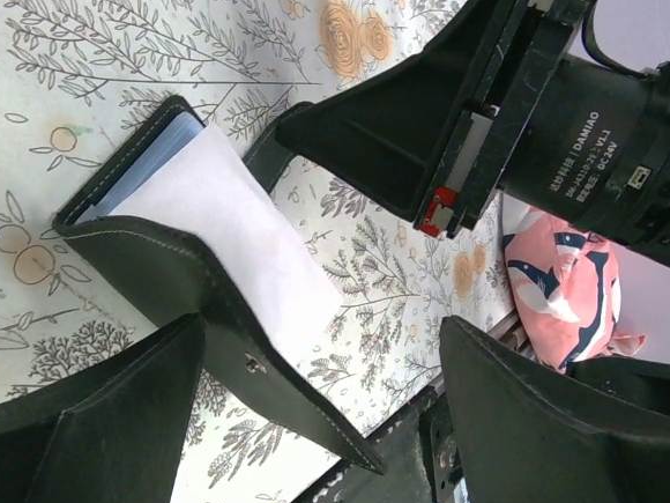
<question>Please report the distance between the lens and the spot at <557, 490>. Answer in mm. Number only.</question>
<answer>74</answer>
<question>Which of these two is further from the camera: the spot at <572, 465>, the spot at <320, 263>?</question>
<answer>spot at <320, 263></answer>
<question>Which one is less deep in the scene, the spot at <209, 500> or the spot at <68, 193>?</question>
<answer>spot at <68, 193></answer>
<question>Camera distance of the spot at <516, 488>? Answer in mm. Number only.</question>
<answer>90</answer>
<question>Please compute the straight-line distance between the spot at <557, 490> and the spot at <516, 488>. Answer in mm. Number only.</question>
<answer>17</answer>
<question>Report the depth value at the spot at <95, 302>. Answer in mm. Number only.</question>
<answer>168</answer>
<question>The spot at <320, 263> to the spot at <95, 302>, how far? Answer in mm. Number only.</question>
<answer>125</answer>
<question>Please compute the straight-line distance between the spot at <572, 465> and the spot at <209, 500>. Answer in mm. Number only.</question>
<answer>175</answer>
